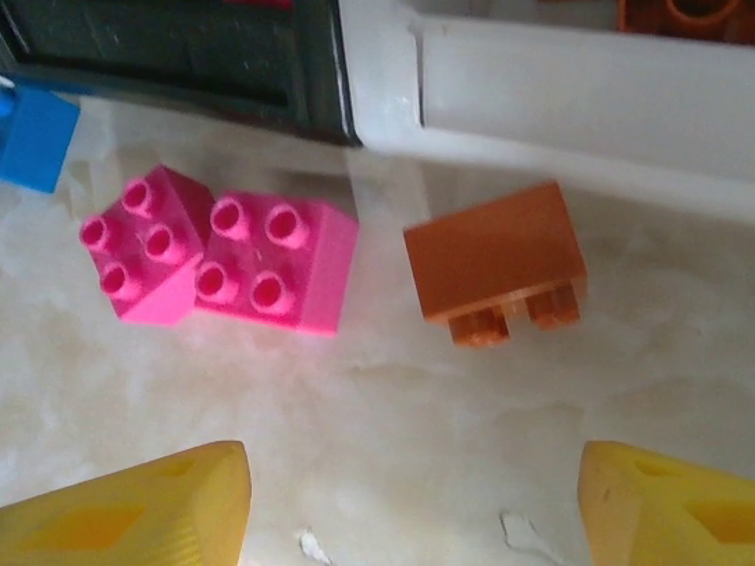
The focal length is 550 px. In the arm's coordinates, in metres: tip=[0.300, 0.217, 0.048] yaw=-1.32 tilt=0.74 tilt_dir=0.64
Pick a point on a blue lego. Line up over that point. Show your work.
Blue lego: pixel (20, 128)
Going straight down, the gripper lands at: (467, 447)
Error right in the picture: about -0.137 m
Error up in the picture: about 0.094 m
Picture right, in the arm's axes = (cos(yaw), sin(yaw)) = (cos(-1.32), sin(-1.32)) = (0.248, -0.969)
Picture up, in the arm's axes = (-sin(yaw), cos(yaw)) = (0.969, 0.248)
Move = error right * picture right + error up * picture up = -0.137 * (0.248, -0.969) + 0.094 * (0.969, 0.248) = (0.057, 0.156) m
New position = tip + move = (0.300, 0.217) + (0.057, 0.156) = (0.357, 0.373) m
Length of the move = sqrt(0.057^2 + 0.156^2) = 0.166 m
Lined up before the move (within 0.02 m)? 0.166 >= 0.02, so no
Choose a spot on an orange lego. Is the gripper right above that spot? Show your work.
Orange lego: pixel (499, 257)
Going straight down, the gripper lands at: (467, 447)
Error right in the picture: about 0.015 m
Error up in the picture: about 0.038 m
Picture right, in the arm's axes = (cos(yaw), sin(yaw)) = (cos(-1.32), sin(-1.32)) = (0.248, -0.969)
Picture up, in the arm's axes = (-sin(yaw), cos(yaw)) = (0.969, 0.248)
Move = error right * picture right + error up * picture up = 0.015 * (0.248, -0.969) + 0.038 * (0.969, 0.248) = (0.041, -0.005) m
New position = tip + move = (0.300, 0.217) + (0.041, -0.005) = (0.341, 0.212) m
Length of the move = sqrt(0.041^2 + (-0.005)^2) = 0.041 m
Lined up (within 0.02 m)? 0.041 >= 0.02, so no
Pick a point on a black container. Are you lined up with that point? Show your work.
Black container: pixel (75, 10)
Going straight down, the gripper lands at: (467, 447)
Error right in the picture: about -0.085 m
Error up in the picture: about 0.104 m
Picture right, in the arm's axes = (cos(yaw), sin(yaw)) = (cos(-1.32), sin(-1.32)) = (0.248, -0.969)
Picture up, in the arm's axes = (-sin(yaw), cos(yaw)) = (0.969, 0.248)
Move = error right * picture right + error up * picture up = -0.085 * (0.248, -0.969) + 0.104 * (0.969, 0.248) = (0.080, 0.108) m
New position = tip + move = (0.300, 0.217) + (0.080, 0.108) = (0.380, 0.325) m
Length of the move = sqrt(0.080^2 + 0.108^2) = 0.134 m
Lined up (within 0.02 m)? 0.134 >= 0.02, so no
